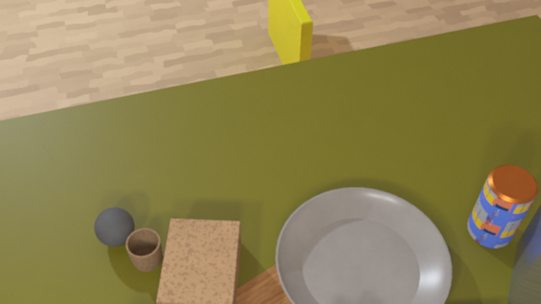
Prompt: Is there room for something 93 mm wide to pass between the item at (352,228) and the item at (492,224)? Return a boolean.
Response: false

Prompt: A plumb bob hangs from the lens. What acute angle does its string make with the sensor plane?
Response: around 50 deg

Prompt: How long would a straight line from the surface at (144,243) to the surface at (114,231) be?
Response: around 52 mm

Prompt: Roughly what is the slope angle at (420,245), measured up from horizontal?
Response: around 33 deg

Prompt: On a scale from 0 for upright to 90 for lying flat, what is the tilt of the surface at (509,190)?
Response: around 90 deg

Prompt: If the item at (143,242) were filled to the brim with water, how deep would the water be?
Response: around 42 mm

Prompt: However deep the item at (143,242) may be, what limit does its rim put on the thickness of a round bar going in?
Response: around 43 mm

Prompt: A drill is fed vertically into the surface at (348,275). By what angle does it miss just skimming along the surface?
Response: around 90 deg

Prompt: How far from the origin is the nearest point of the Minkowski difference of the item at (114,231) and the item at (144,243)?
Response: around 9 mm

